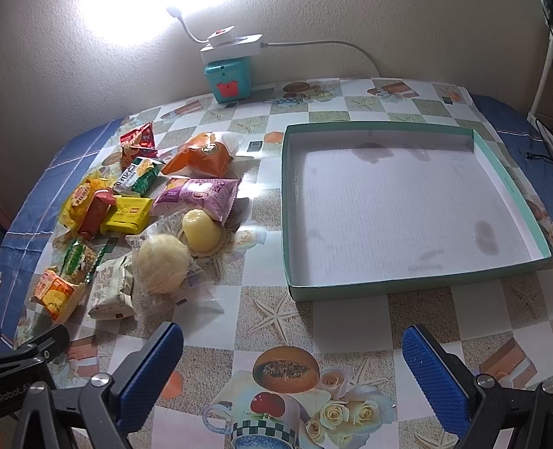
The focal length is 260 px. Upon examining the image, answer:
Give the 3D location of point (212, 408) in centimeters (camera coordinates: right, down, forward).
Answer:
(-5.5, 14.7, 17.2)

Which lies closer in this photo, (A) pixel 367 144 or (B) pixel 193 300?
(B) pixel 193 300

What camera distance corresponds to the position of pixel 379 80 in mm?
457

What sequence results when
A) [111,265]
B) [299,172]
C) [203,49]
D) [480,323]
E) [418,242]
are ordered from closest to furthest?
1. [480,323]
2. [418,242]
3. [111,265]
4. [299,172]
5. [203,49]

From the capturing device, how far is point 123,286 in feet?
0.784

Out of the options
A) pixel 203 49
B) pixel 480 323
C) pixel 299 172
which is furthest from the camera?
pixel 203 49

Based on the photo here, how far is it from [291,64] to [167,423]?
2.022 feet

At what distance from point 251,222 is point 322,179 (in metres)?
0.098

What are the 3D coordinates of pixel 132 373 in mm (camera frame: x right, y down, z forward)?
(-49, 48, 67)

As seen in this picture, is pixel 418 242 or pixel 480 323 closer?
pixel 480 323

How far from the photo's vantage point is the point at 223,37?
0.392 metres

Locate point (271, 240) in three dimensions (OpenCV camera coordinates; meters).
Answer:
(-0.005, 0.016, 0.270)

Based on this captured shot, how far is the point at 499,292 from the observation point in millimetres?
189

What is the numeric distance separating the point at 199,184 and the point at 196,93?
15.12 inches

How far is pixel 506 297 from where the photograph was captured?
0.184 metres

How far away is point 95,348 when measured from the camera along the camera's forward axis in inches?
8.50

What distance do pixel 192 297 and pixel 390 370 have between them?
19.2 cm

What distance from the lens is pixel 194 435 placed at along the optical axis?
156 mm

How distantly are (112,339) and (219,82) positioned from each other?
18.31 inches

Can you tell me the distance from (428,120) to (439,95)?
12.0cm

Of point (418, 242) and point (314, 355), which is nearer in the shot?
point (314, 355)

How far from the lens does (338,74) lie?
1.626 feet

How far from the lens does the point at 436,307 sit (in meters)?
0.198
